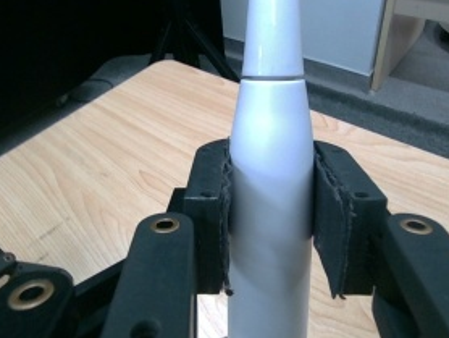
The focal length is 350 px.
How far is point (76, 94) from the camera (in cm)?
155.4
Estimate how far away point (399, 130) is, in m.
1.233
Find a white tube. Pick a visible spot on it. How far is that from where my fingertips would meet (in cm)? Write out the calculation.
Where the fingertips would meet: at (265, 174), depth: about 11.2 cm
White tube: at (270, 141), depth: about 8.8 cm
Forward = object depth - fingertip depth = 8.8 - 11.2 = -2.4 cm
Right of the fingertips: about -0.1 cm
Down from the fingertips: about -1.0 cm
Total distance = sqrt(forward^2 + right^2 + down^2) = sqrt((-2.4)^2 + (-0.1)^2 + (-1.0)^2) = 2.6 cm
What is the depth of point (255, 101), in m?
0.090
